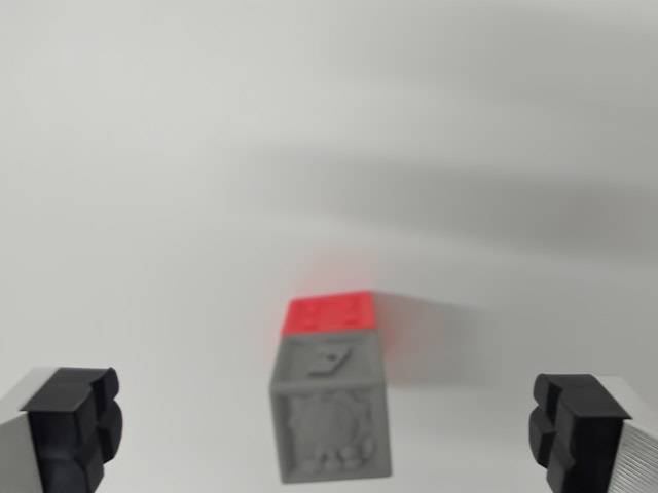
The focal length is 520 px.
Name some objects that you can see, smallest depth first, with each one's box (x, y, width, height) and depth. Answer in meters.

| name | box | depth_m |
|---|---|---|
| gray toy block | [270, 330, 122, 153] | 0.244 |
| red toy block | [282, 292, 94, 44] | 0.316 |

